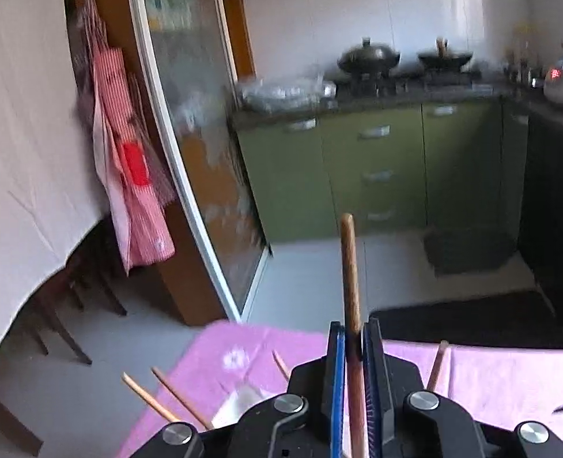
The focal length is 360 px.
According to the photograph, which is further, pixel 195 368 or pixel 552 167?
pixel 552 167

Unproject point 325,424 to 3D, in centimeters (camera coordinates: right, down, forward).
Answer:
(0.9, 4.6, 7.4)

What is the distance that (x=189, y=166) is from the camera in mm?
1282

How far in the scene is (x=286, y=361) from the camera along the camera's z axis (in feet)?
1.49

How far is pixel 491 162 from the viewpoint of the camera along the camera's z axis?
58.33 inches

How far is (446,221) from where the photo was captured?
171.2 centimetres

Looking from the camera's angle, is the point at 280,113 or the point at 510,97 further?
the point at 280,113

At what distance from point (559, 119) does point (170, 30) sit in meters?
1.43

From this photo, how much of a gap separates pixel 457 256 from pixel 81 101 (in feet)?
5.84

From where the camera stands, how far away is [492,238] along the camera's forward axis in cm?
161.6

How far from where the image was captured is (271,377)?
0.44 meters

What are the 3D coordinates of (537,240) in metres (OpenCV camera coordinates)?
(1.034, 0.034, 1.172)

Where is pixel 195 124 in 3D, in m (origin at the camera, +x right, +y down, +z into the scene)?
(-0.352, -0.408, 1.340)

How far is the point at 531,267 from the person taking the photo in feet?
4.16

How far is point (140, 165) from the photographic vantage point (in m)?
1.15

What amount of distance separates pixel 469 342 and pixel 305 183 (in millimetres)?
1069

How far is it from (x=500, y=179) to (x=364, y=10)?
3.964ft

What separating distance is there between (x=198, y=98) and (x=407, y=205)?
1122mm

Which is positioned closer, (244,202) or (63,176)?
(63,176)

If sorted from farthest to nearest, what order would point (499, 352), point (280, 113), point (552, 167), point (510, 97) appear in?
1. point (280, 113)
2. point (510, 97)
3. point (552, 167)
4. point (499, 352)

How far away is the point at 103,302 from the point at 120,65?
1530 millimetres

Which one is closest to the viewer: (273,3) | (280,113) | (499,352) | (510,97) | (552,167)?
(499,352)

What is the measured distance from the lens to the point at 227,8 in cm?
166.6
